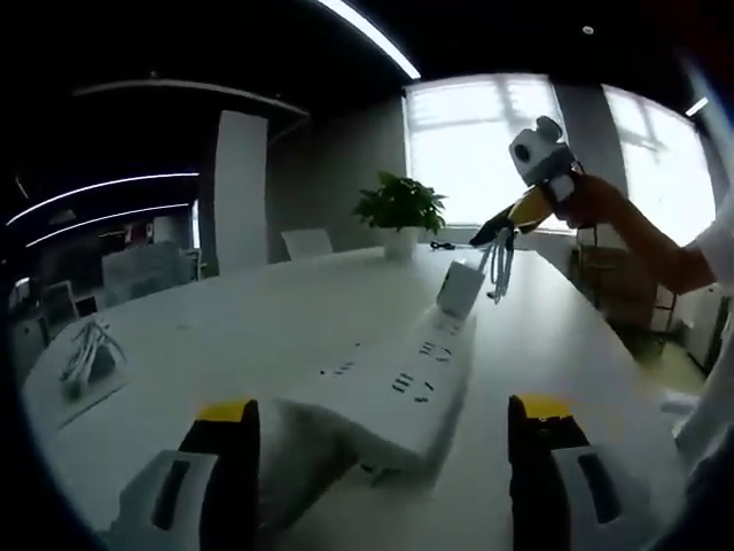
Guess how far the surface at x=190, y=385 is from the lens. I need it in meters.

0.145 m

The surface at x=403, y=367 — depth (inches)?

5.4 in

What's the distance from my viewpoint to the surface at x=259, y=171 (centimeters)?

247.3 cm

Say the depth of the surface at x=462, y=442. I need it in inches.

4.3 in

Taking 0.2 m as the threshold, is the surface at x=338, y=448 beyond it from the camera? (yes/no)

no

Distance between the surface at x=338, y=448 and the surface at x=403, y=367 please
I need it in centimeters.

6.0 cm

